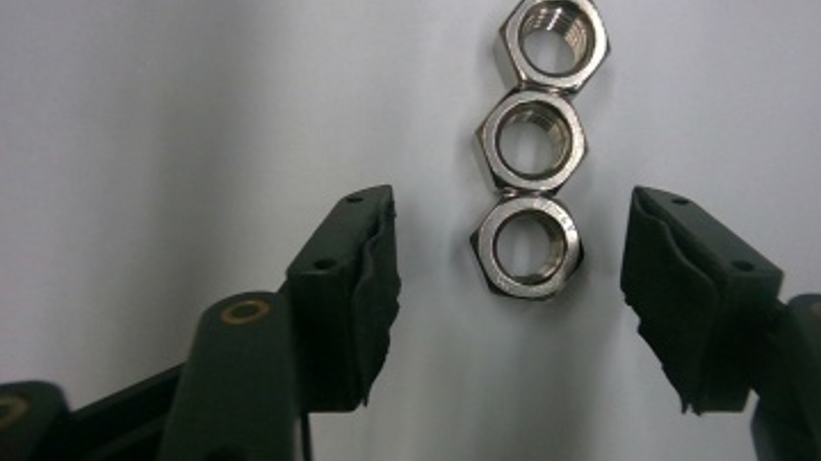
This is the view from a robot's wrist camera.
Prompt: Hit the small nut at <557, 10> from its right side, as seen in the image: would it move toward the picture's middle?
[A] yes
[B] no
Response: A

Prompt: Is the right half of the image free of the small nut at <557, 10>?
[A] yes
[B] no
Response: B

